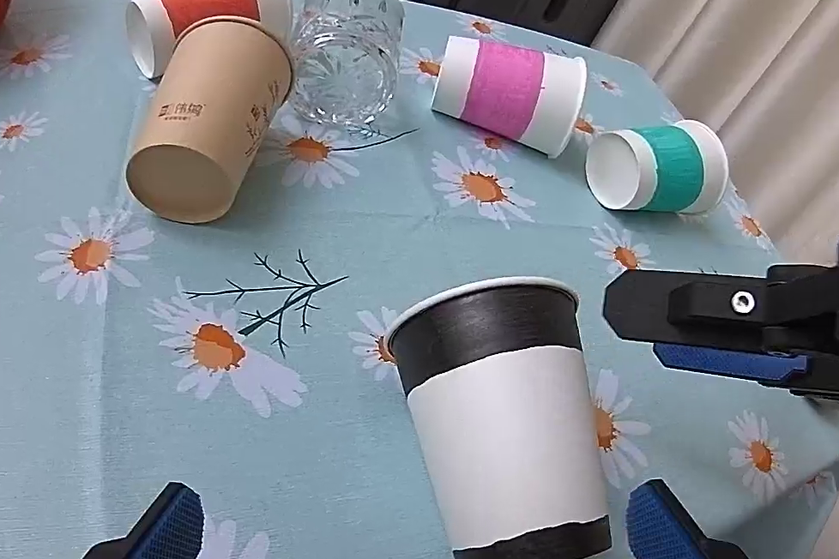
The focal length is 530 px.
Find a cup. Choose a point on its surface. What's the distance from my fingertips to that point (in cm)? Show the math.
Where the fingertips would meet: at (418, 479), depth: about 13.1 cm
Cup: at (490, 357), depth: about 16.3 cm
Ahead = object depth - fingertip depth = 16.3 - 13.1 = 3.2 cm
Right of the fingertips: about 2.2 cm
Down from the fingertips: about -3.0 cm
Straight-line distance = sqrt(ahead^2 + right^2 + down^2) = sqrt(3.2^2 + 2.2^2 + (-3.0)^2) = 4.9 cm
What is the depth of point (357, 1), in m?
0.267
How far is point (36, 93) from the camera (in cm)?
23.6
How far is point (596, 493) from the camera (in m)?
0.164
